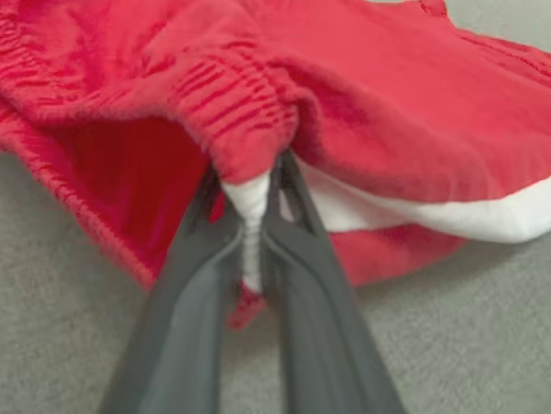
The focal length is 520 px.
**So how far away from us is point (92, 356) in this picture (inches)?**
5.8

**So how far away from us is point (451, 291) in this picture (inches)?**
8.6

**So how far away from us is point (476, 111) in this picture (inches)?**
10.3

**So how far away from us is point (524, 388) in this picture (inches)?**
8.4

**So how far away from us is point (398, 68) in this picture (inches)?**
10.7

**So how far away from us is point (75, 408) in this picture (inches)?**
5.5

